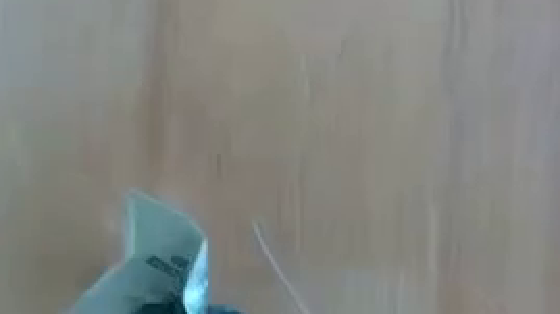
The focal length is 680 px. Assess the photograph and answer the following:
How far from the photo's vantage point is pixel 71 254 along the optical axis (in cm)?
11.2

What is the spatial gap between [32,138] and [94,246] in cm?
2.1

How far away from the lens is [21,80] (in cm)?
11.0

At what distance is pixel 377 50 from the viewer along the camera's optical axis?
11.8 centimetres

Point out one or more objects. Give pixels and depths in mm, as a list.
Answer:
- sachet (146, 277): 110 mm

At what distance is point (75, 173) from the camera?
0.365 feet

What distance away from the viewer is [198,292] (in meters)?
0.102

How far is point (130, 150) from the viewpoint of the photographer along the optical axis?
0.112 meters

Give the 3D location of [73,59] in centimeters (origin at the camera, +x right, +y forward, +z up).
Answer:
(-3.4, 11.1, 1.6)

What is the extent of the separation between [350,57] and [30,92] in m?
0.053

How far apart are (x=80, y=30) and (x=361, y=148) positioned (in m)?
0.051

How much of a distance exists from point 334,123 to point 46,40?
1.95 inches

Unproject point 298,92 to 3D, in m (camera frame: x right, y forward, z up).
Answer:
(0.002, 0.116, 0.010)

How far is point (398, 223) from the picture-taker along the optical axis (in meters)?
0.119

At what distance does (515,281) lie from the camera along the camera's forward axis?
0.400ft
